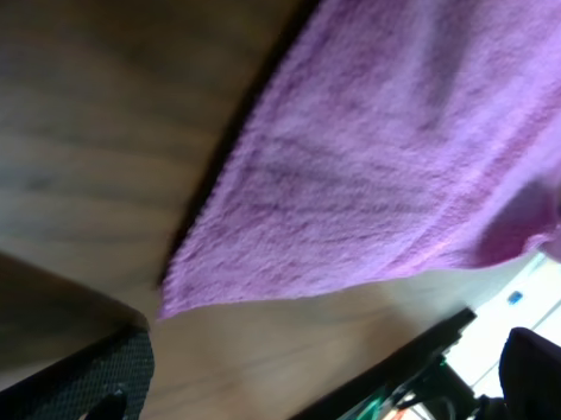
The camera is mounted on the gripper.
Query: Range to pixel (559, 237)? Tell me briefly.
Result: It's 50cm away.
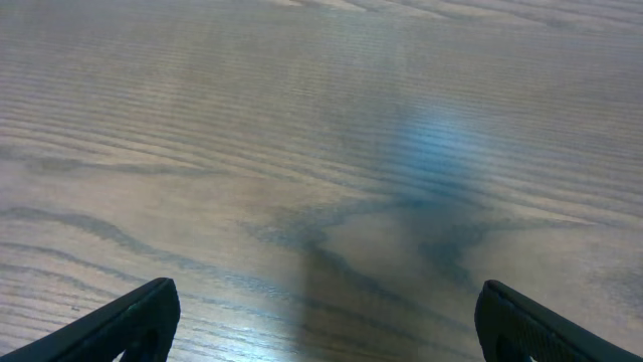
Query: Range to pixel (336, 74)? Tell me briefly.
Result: It's 27cm away.
